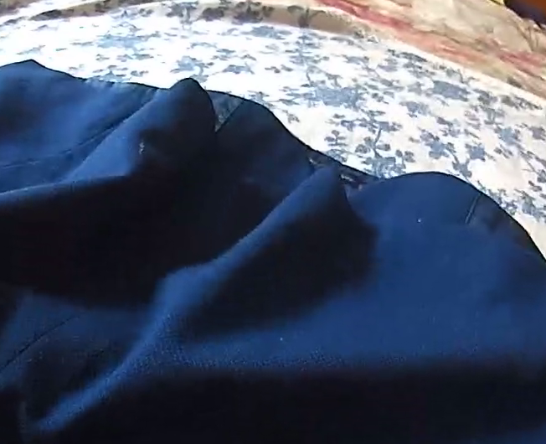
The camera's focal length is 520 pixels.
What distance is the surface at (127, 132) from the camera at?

8.0 inches

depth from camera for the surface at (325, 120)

15.7 inches

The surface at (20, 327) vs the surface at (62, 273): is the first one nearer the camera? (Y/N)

Y

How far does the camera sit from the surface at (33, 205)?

6.0 inches

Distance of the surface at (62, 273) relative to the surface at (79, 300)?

0.5 inches

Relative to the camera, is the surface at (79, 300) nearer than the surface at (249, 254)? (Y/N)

Y

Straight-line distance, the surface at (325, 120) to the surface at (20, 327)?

12.2 inches

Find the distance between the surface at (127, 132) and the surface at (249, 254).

2.9 inches

